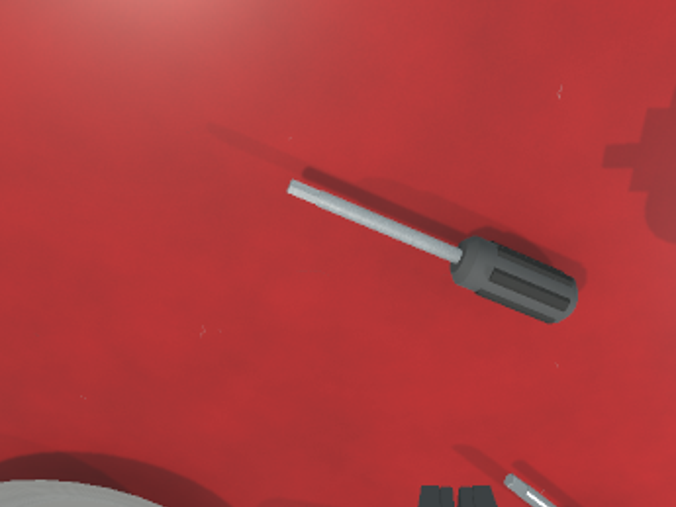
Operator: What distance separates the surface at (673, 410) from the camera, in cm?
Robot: 26.3 centimetres
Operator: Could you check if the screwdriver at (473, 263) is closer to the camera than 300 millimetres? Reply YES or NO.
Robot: YES
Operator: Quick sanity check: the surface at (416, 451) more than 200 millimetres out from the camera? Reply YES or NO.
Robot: YES
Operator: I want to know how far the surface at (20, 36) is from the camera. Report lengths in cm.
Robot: 19.7 centimetres
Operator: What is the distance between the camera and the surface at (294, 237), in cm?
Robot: 22.9 centimetres
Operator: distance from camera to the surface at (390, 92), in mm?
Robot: 196 millimetres
